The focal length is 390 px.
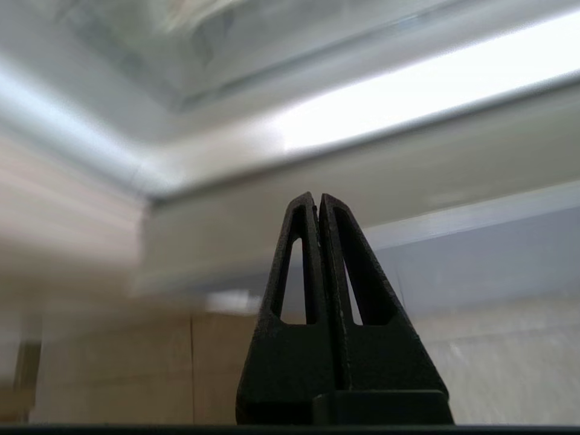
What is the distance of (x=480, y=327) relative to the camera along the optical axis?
885 mm

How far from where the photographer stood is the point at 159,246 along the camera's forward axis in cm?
29.8

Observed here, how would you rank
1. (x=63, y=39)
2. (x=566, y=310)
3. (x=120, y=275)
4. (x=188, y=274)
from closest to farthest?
1. (x=63, y=39)
2. (x=188, y=274)
3. (x=120, y=275)
4. (x=566, y=310)

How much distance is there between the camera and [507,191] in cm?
22.4

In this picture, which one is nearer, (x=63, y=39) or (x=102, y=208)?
(x=63, y=39)

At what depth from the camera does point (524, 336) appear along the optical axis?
851mm

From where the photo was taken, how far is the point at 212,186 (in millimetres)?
295

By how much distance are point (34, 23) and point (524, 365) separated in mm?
989

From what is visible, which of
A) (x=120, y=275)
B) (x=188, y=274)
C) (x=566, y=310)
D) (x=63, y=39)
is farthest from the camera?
(x=566, y=310)

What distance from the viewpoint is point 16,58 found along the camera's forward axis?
184 mm

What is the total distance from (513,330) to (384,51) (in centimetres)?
84.8

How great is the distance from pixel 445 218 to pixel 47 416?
4.633ft

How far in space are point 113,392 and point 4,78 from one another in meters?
1.184

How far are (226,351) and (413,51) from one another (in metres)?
0.989

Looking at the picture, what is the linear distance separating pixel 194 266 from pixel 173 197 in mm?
60

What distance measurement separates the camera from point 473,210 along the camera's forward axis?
0.233 metres

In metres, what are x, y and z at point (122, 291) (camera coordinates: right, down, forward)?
(-0.287, 0.126, 0.665)

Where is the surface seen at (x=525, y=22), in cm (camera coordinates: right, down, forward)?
(11.9, -9.9, 19.9)

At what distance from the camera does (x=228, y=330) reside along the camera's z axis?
1069 millimetres

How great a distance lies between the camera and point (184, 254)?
0.287m

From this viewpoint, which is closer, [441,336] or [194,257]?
[194,257]

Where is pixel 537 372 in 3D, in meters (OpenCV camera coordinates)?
(0.519, 0.326, 0.826)

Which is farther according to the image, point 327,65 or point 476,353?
point 476,353
